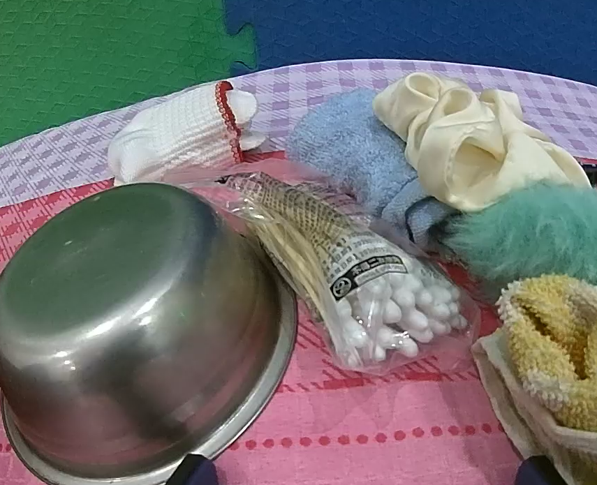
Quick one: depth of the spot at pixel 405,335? approx. 4.7 inches
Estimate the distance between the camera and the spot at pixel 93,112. approx. 15.1 inches
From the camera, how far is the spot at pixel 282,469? approx. 4.5 inches
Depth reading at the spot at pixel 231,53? approx. 14.2 inches
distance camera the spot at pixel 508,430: approx. 4.2 inches
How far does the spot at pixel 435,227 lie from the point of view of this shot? approx. 5.3 inches
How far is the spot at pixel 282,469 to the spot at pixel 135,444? approx. 1.8 inches
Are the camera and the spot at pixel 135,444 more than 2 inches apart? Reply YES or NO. YES
